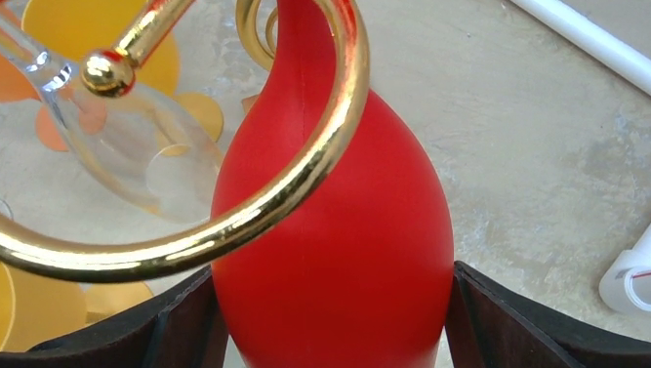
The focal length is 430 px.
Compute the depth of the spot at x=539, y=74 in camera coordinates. ~420 millimetres
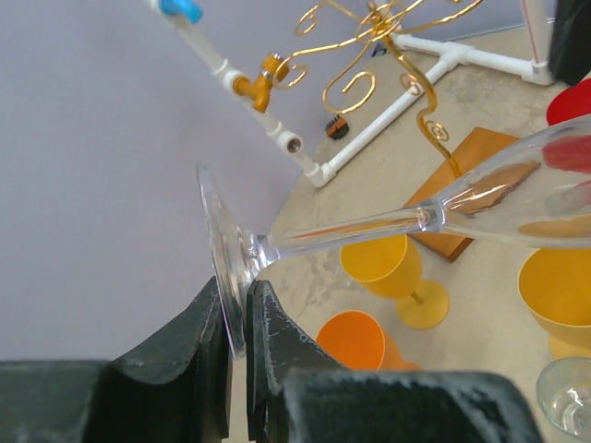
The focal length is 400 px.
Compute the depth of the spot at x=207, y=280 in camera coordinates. ~754 millimetres
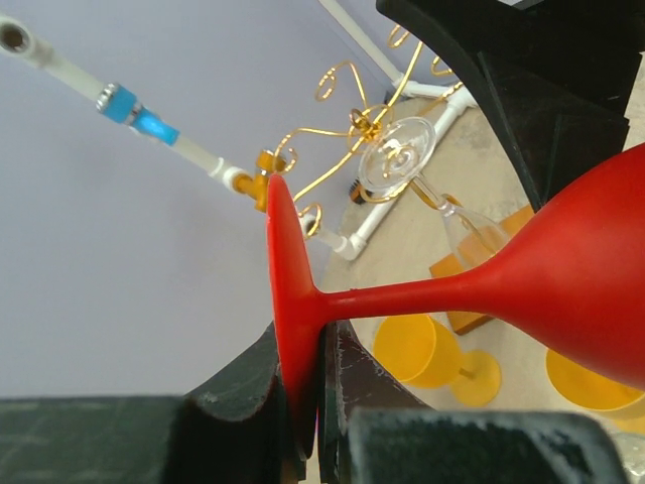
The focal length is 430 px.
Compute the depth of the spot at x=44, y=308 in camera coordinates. ~583 millimetres
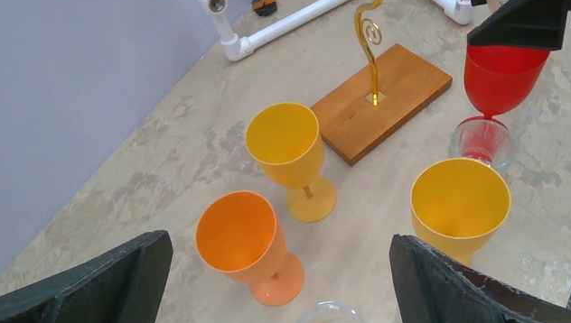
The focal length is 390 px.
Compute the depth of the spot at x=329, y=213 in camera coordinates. ~539 millimetres
